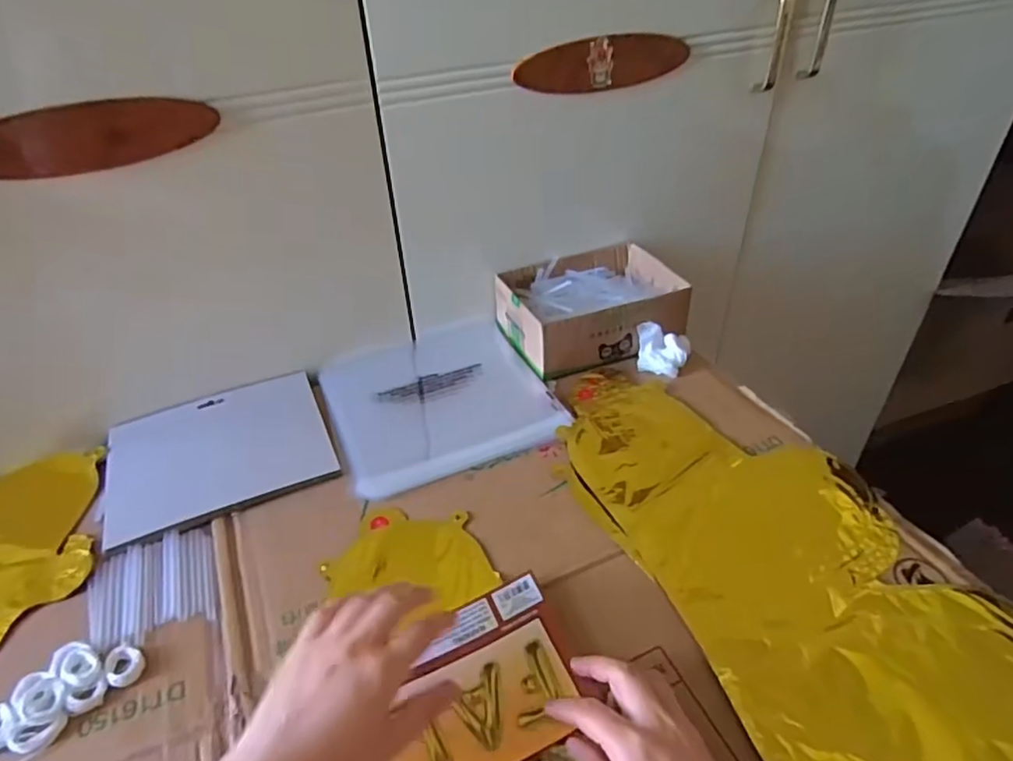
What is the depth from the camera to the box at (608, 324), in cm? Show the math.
Edges: (501, 332), (687, 281)
Real size across the view ≈ 22.0 cm
Size in the image = √((687 − 501)² + (332 − 281)²) = 193 px
Focal length ≈ 630 px
Distance = focal length × real size ÷ size in the image = 630 × 22.0 ÷ 193 = 71.8 cm
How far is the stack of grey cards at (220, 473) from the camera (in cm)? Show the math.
Edges: (101, 503), (327, 426)
Real size across the view ≈ 22.2 cm
Size in the image = √((327 − 101)² + (503 − 426)²) = 239 px
Distance = focal length × real size ÷ size in the image = 630 × 22.2 ÷ 239 = 58.5 cm
